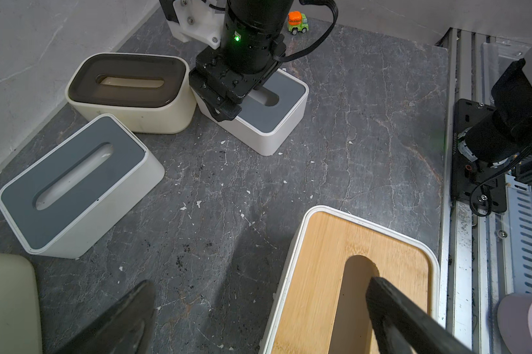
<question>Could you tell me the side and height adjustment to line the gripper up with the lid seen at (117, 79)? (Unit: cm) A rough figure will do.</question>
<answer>left: 25 centimetres, then up: 5 centimetres</answer>
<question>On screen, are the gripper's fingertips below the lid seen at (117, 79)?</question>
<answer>yes</answer>
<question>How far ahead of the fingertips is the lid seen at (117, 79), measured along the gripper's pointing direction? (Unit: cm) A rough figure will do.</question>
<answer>~34 centimetres</answer>
